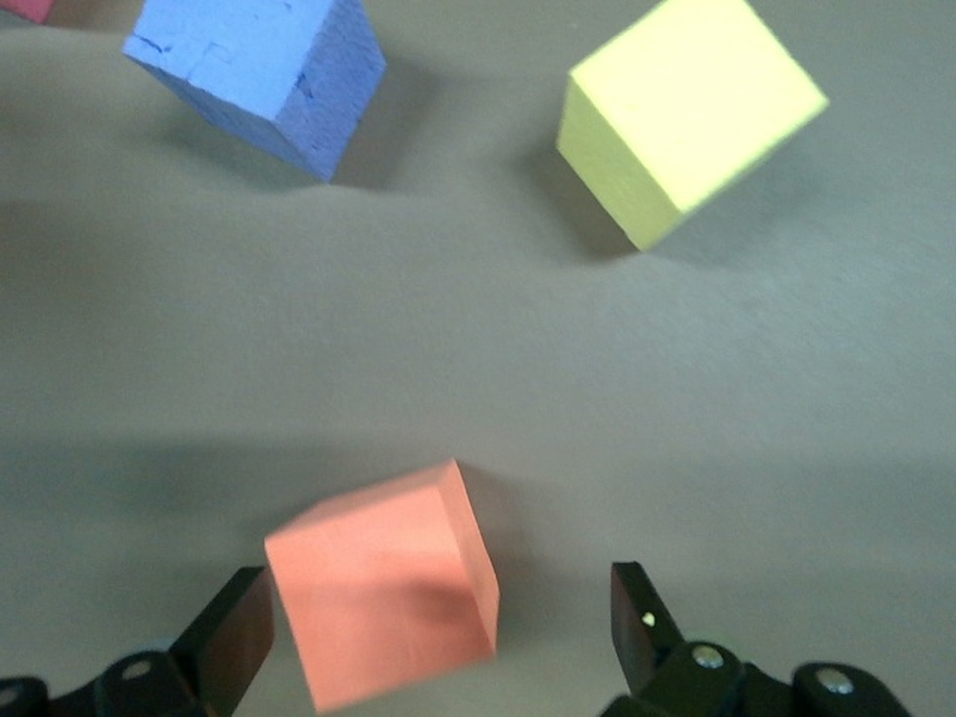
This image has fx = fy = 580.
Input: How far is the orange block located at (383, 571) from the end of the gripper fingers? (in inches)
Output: My estimate: 1.3 in.
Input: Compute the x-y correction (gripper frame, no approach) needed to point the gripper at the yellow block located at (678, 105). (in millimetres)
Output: To center the yellow block located at (678, 105) on the tool axis, the gripper moves 74 mm right and 138 mm up.
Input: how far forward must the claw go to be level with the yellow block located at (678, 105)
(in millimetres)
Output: 36 mm in the pointing direction.
